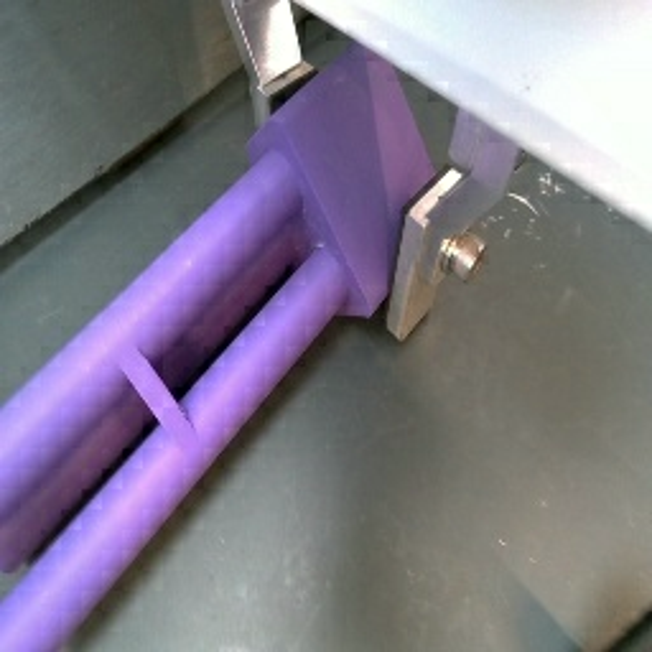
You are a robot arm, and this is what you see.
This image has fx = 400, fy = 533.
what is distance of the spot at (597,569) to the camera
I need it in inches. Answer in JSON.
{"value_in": 4.3}
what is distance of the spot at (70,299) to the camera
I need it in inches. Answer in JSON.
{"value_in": 6.0}
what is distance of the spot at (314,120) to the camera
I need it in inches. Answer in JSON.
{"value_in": 4.8}
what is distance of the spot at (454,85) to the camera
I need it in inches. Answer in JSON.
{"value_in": 2.8}
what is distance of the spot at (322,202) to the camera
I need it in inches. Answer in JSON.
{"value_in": 4.8}
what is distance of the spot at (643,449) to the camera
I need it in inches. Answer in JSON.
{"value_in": 4.8}
